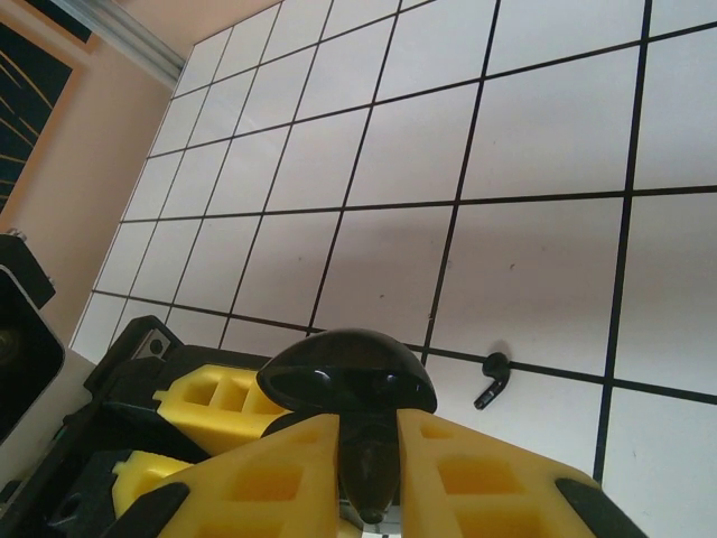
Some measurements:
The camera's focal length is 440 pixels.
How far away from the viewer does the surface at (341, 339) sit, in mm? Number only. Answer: 110
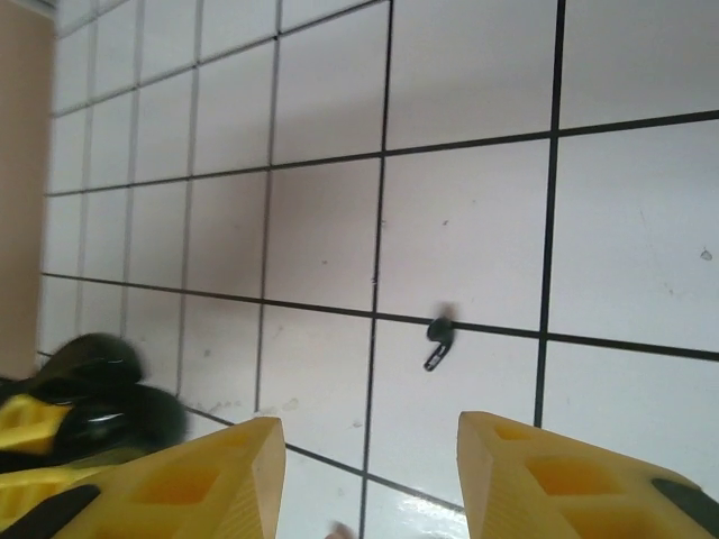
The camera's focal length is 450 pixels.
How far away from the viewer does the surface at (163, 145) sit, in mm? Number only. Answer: 414
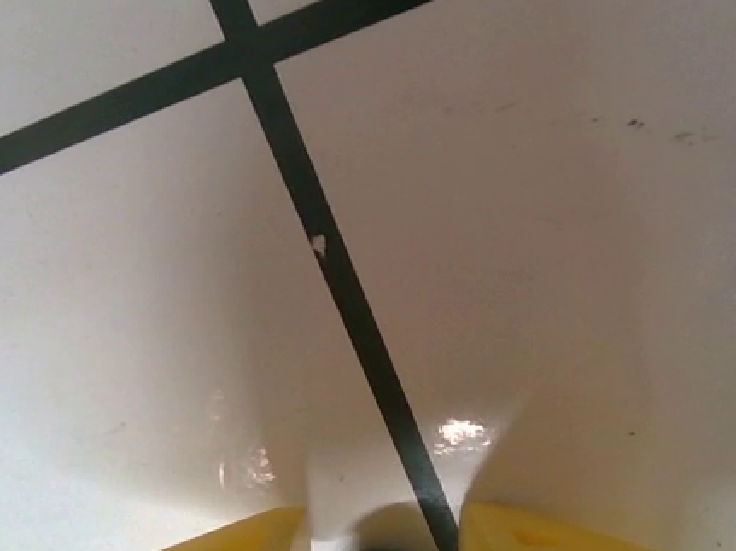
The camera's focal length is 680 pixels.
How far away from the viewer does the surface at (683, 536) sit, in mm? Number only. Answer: 83
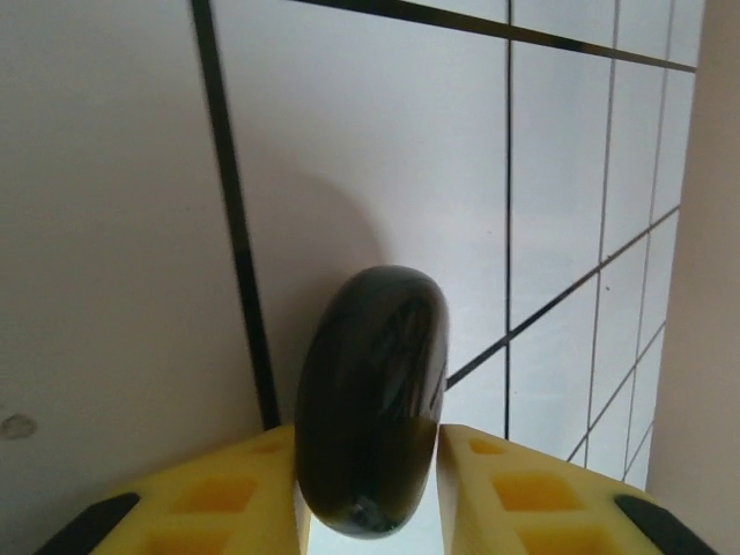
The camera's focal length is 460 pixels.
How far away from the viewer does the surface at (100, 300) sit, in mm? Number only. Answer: 65
